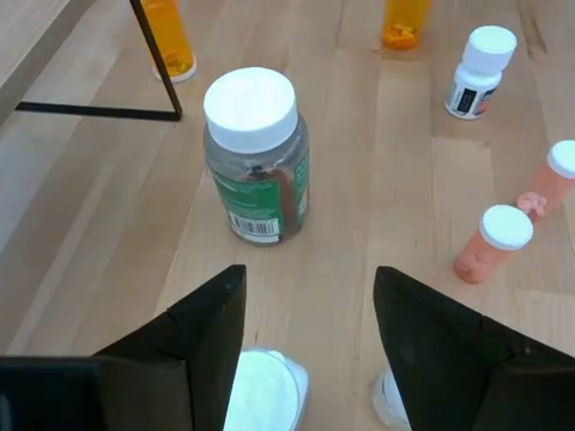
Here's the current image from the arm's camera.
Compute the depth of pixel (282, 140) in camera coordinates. ~0.216 m
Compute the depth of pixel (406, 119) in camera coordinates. ~0.373 m
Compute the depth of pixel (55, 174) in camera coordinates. ~0.352 m
